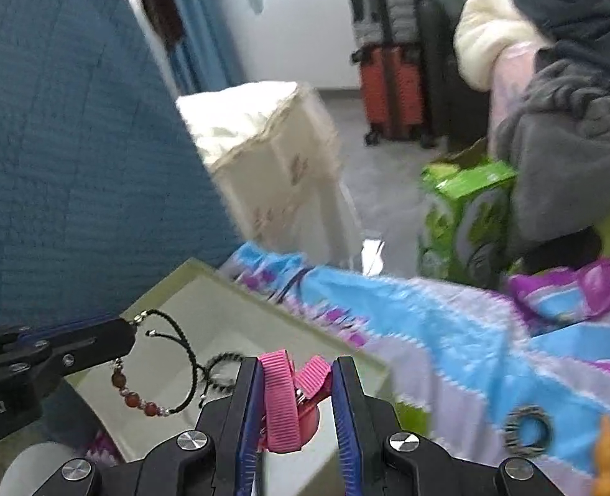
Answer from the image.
**Question:** what depth is the surface at (8, 108) at
Answer in mm. Digits only.
**Answer:** 244

**Question:** Which one's further back, the surface at (415, 173) or the surface at (70, 98)?
**Answer:** surface at (415, 173)

**Question:** Checking: how far is the surface at (353, 111) from the surface at (321, 468)? Answer in mm. Digits only.
**Answer:** 2034

**Question:** How far back from the lens is the surface at (321, 468)? Answer in mm. Digits only.
**Answer:** 190

**Question:** What's the z-distance of the surface at (204, 120) from the camera? Answer in mm. Digits only.
**Answer:** 608

**Question:** How much distance separates the camera from the surface at (353, 111)? Answer in mm. Digits only.
**Answer:** 2006

**Question:** Guess how far the surface at (11, 248) is from the lens. Answer in mm. Digits only.
**Answer:** 261

**Question:** Say how far the surface at (70, 98) is from the surface at (415, 173). Answer in mm. Digits only.
**Answer:** 1293

